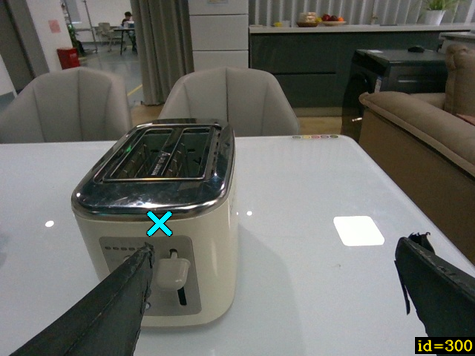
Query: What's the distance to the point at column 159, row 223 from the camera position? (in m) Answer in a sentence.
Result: The point at column 159, row 223 sits 0.256 m from the camera.
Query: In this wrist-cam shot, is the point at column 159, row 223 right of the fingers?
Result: nope
